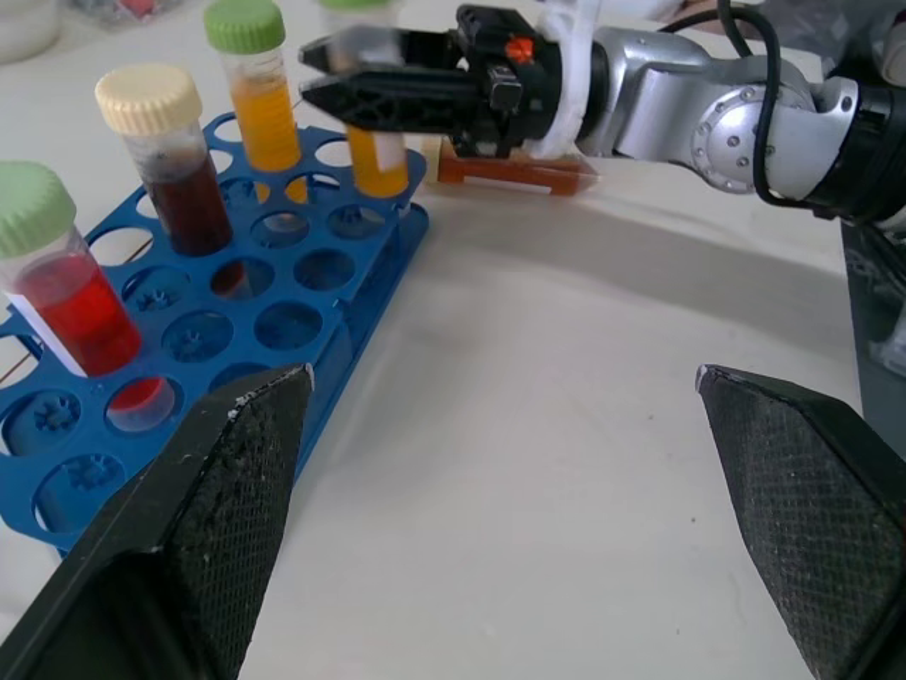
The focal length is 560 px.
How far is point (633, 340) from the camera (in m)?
0.298
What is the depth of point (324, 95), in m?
0.245
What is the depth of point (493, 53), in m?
0.240
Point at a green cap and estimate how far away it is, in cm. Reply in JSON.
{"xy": [36, 201], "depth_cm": 16.8}
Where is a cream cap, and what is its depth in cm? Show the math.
Location: (146, 99)
Opposite edges: (100, 111), (194, 87)
Size in pixels = sqrt((194 - 100)^2 + (111 - 87)^2) = 97 px
Real size ≈ 3.4 cm
Depth = focal length * real size / size in pixels = 560 * 3.4 / 97 = 19.6 cm
